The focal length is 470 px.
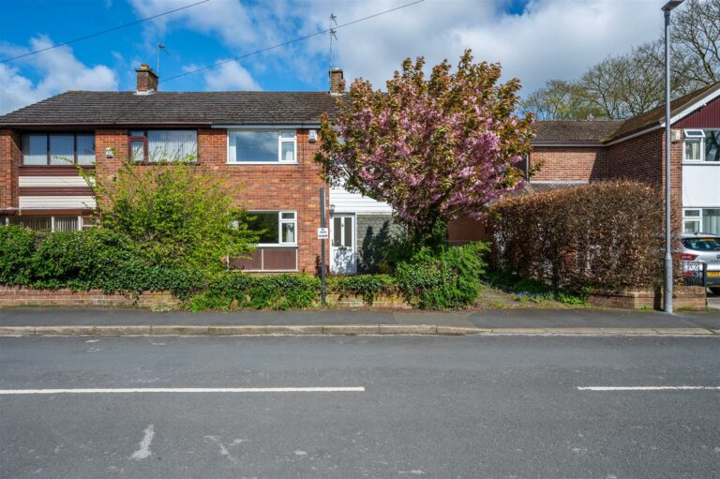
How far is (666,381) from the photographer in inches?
217

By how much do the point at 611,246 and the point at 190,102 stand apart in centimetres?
1493

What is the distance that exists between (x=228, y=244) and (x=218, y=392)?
22.7ft

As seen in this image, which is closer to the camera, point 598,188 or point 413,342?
point 413,342

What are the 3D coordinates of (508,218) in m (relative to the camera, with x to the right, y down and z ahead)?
(4.55, -0.63, 14.40)

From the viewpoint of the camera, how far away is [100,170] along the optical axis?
1460 centimetres

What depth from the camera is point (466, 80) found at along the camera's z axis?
10.1 metres

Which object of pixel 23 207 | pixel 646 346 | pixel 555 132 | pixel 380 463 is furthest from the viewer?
pixel 555 132

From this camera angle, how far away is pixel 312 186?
16.0 meters

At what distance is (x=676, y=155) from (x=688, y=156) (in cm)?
63

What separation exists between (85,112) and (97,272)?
9.35 metres

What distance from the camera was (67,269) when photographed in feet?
33.5

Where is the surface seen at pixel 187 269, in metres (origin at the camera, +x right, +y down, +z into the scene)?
(-3.83, 0.66, 10.42)

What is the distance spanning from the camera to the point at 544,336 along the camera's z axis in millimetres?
8281

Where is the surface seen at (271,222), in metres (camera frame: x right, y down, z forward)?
(-3.01, -0.57, 16.00)

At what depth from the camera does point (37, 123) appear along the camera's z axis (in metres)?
16.1

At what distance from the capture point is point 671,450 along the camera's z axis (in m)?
3.66

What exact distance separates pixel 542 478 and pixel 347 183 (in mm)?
8240

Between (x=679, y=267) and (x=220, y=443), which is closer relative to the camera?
(x=220, y=443)

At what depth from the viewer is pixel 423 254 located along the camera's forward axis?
1037 centimetres

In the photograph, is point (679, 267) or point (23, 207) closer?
point (679, 267)

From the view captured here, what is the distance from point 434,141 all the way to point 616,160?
46.6 ft

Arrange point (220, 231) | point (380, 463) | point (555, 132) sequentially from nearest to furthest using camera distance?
point (380, 463) < point (220, 231) < point (555, 132)
